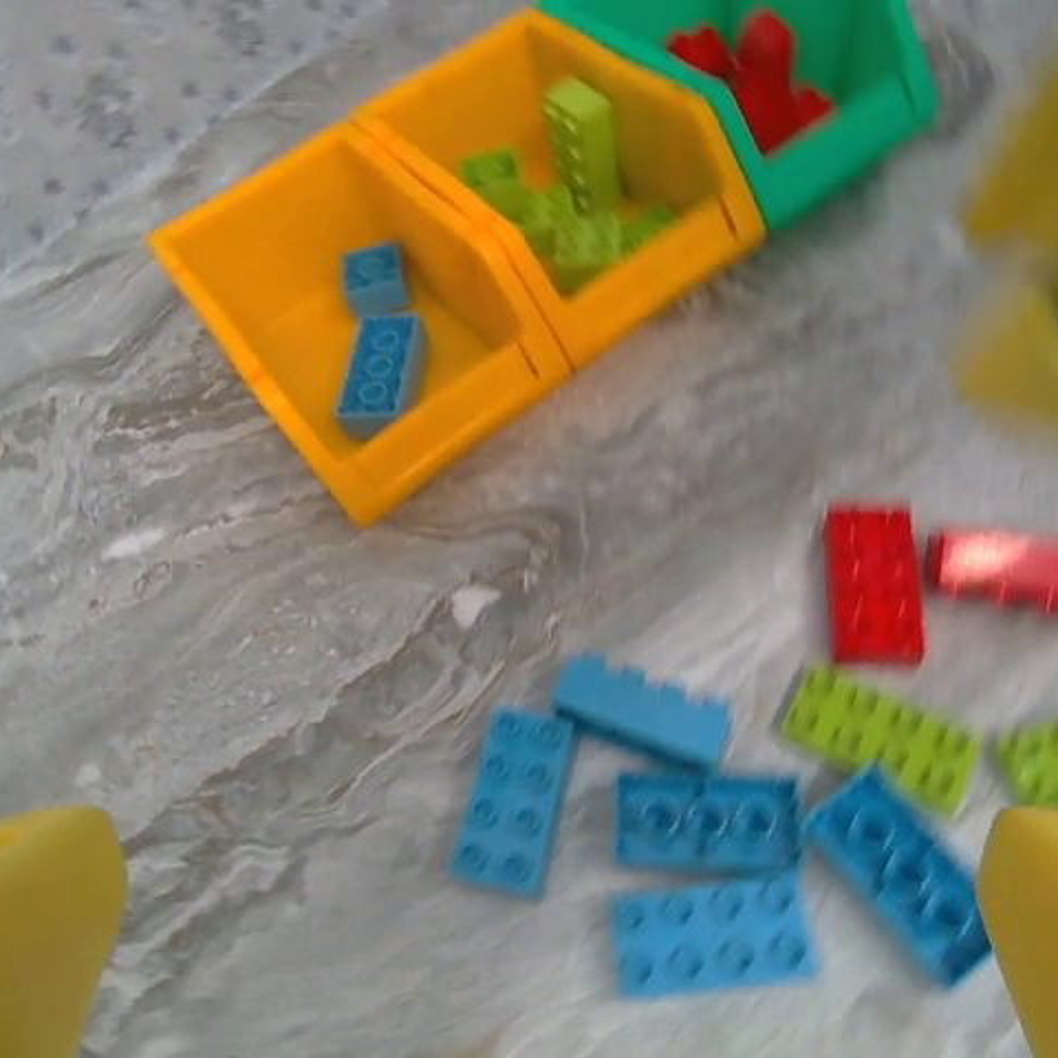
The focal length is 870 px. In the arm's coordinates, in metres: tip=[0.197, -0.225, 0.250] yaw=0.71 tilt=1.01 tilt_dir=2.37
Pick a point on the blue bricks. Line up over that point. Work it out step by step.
Blue bricks: pixel (702, 847)
Where the gripper would land: (644, 997)
Error right in the image ≈ 0.022 m
Error up in the image ≈ 0.046 m
Image right, in the arm's axes = (cos(yaw), sin(yaw)) = (cos(0.71), sin(0.71)) = (0.758, 0.652)
Image up, in the arm's axes = (-sin(yaw), cos(yaw)) = (-0.652, 0.758)
Move = error right * image right + error up * image up = 0.022 * (0.758, 0.652) + 0.046 * (-0.652, 0.758) = (-0.013, 0.049) m
Target = tip + move = (0.197, -0.225) + (-0.013, 0.049) = (0.184, -0.176) m
Length of the move = sqrt((-0.013)^2 + 0.049^2) = 0.051 m
Already lined up (within 0.02 m)? 0.051 >= 0.02, so no
